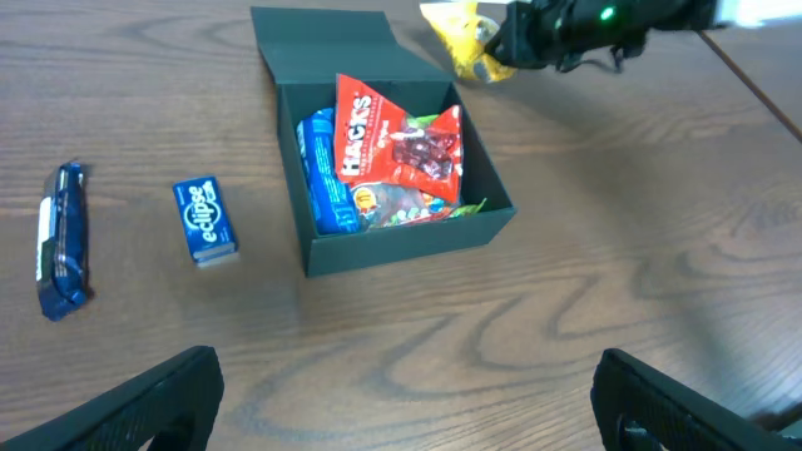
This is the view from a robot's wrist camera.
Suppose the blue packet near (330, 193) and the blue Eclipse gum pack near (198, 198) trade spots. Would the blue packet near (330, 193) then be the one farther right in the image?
No
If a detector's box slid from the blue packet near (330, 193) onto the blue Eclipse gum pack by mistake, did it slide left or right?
Left
